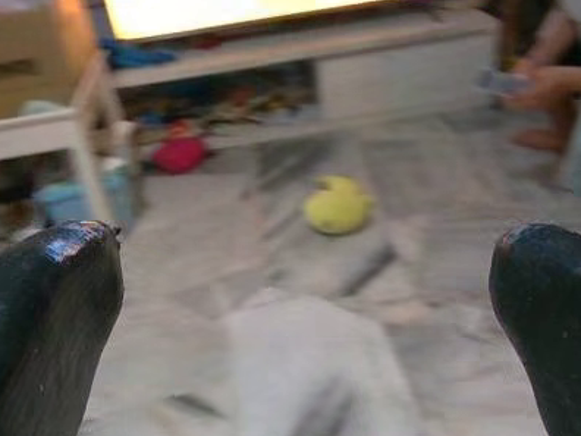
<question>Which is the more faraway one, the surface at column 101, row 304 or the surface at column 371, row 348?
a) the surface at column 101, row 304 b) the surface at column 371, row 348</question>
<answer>b</answer>
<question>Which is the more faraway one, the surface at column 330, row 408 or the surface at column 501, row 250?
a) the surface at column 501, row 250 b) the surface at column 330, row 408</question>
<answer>b</answer>
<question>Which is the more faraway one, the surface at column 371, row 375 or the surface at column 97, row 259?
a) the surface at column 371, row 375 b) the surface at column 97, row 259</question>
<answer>a</answer>
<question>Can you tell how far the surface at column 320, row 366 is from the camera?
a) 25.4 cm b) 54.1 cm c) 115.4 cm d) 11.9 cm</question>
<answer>c</answer>
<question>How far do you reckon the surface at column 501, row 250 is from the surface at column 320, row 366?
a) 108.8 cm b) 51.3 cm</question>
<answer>a</answer>
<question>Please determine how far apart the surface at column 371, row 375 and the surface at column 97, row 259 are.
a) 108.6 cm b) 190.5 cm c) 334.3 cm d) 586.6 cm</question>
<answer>a</answer>
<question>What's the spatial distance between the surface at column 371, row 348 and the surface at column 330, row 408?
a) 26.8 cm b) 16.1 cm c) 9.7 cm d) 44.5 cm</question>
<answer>b</answer>
